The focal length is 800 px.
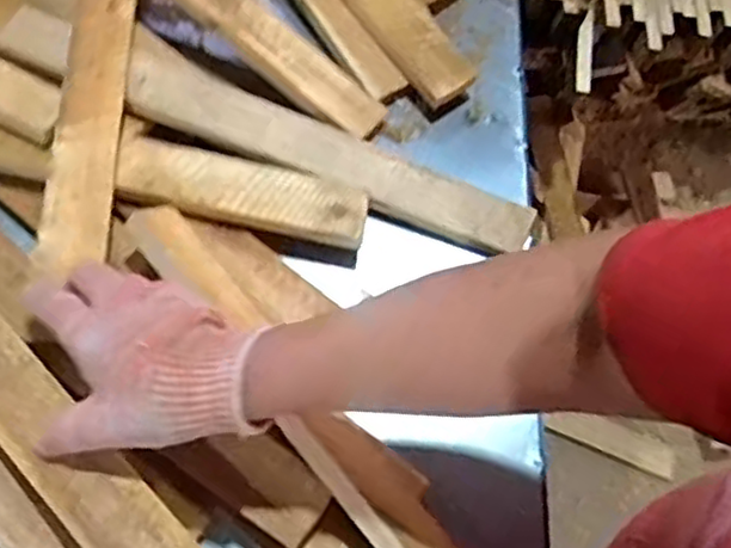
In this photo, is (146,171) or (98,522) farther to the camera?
(146,171)

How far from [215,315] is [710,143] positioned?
1.489 m

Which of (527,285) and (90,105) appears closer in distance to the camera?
(527,285)

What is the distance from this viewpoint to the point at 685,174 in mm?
1637

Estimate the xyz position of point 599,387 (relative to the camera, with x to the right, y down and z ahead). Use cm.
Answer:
(11.2, 5.3, 40.1)

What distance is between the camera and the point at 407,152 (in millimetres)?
715

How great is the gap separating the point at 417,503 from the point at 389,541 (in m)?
0.045

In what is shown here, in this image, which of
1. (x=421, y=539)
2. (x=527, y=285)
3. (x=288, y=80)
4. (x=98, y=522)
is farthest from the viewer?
(x=288, y=80)

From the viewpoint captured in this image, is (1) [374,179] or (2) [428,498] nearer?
(2) [428,498]

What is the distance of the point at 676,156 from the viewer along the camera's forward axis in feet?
5.349

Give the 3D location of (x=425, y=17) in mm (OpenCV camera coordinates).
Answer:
(58, -249, 752)

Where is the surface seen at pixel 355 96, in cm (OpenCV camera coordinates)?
(-1.0, -16.3, 71.2)

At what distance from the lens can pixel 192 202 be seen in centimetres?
63.4

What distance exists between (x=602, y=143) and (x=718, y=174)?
0.786 ft

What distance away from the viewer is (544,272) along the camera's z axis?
38.6cm

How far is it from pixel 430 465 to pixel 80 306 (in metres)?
0.279

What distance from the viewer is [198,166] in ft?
2.121

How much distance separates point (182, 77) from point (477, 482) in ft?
1.356

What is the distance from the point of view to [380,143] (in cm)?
71.0

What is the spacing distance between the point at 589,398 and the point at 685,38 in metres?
0.932

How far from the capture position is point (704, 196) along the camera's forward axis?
1.631 meters

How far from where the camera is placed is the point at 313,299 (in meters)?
0.638

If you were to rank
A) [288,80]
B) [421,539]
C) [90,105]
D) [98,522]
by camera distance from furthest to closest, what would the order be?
[288,80] → [90,105] → [421,539] → [98,522]
